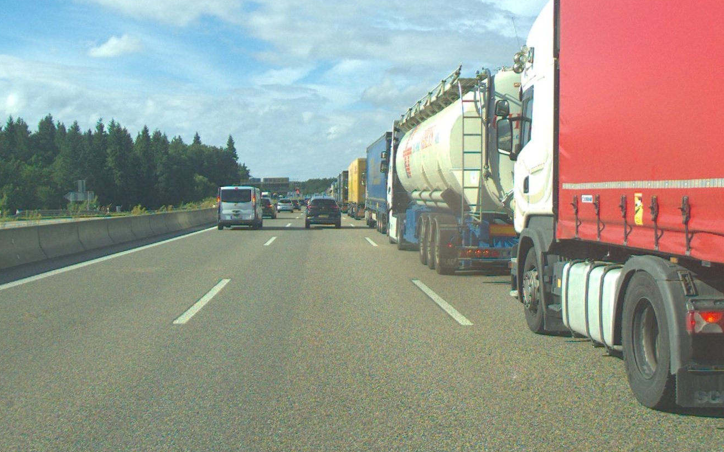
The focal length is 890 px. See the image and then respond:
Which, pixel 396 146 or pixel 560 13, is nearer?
pixel 560 13

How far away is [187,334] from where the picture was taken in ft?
32.9

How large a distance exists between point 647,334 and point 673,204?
105 centimetres

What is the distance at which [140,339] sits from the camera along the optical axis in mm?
9570

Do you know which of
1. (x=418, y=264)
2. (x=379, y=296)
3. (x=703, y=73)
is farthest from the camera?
(x=418, y=264)

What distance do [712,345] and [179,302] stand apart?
864 cm

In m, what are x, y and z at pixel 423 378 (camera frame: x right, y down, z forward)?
(0.52, 1.24, 7.67)

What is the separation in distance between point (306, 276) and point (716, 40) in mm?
12559

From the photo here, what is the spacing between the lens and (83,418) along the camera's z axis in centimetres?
612

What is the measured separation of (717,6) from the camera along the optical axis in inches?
220

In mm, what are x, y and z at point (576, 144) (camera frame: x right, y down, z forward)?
(2045, -740, 8556)

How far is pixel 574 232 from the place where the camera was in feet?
28.2

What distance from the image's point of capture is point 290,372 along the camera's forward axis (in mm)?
7937

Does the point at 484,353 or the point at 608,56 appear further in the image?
the point at 484,353

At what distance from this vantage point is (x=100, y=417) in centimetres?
622

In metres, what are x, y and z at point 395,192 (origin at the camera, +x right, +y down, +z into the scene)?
(1.11, -1.07, 29.58)

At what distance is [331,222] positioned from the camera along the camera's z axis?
43.6 m

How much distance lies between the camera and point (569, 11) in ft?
28.7

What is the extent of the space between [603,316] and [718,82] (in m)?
2.91

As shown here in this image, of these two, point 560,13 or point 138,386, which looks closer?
point 138,386

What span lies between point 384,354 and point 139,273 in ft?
34.6

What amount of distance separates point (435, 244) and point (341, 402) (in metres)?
12.5

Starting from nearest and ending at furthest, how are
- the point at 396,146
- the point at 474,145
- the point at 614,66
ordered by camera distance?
the point at 614,66 < the point at 474,145 < the point at 396,146
